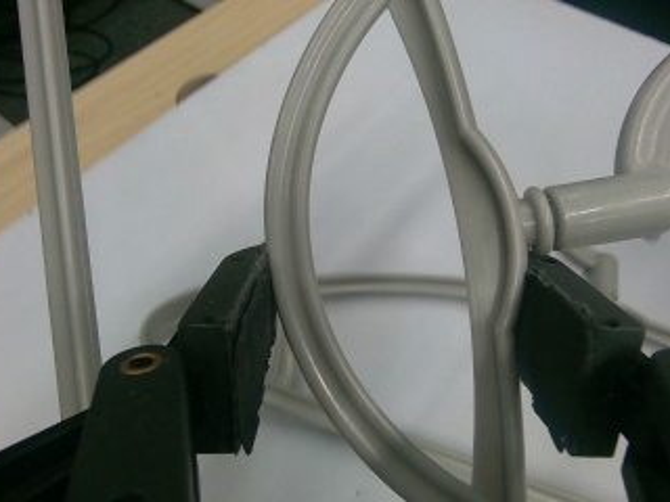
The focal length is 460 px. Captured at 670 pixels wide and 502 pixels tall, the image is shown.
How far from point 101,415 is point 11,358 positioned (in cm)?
22.8

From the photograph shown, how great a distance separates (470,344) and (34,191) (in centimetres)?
30.3

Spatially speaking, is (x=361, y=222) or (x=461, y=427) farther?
(x=361, y=222)

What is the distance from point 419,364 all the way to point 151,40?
1.58 metres

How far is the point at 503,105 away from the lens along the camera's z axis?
31.6 centimetres

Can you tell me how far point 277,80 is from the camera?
1.097ft

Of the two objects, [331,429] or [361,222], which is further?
[361,222]

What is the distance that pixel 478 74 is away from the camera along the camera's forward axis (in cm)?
33.3

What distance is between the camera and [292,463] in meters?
0.20

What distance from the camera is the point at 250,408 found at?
0.08m

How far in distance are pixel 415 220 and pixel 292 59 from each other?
0.17 m

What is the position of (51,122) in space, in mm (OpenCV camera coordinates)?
(-69, -31, 112)

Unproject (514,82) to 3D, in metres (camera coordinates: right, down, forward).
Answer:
(0.131, -0.123, 0.328)

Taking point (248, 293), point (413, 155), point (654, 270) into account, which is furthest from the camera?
point (413, 155)

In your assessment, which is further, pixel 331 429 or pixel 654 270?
pixel 654 270

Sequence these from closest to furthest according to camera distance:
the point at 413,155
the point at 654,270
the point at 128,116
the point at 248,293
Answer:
1. the point at 248,293
2. the point at 654,270
3. the point at 413,155
4. the point at 128,116

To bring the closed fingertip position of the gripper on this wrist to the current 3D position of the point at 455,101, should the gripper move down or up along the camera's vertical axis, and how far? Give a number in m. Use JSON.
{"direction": "up", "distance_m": 0.038}

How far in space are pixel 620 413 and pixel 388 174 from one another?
234mm

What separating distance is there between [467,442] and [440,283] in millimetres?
80

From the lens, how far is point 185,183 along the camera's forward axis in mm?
290

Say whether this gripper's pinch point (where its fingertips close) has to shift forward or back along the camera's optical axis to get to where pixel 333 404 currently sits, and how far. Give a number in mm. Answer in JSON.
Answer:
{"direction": "back", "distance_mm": 25}

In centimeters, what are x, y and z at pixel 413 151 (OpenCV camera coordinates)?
(5.2, -6.5, 29.8)

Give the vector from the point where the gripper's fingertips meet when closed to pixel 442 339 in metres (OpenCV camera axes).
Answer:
(0.043, 0.038, 0.119)

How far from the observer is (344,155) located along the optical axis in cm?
29.8

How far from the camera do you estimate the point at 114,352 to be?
0.771 ft

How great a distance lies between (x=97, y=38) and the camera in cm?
148.2

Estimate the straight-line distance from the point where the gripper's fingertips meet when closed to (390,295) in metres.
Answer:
0.14
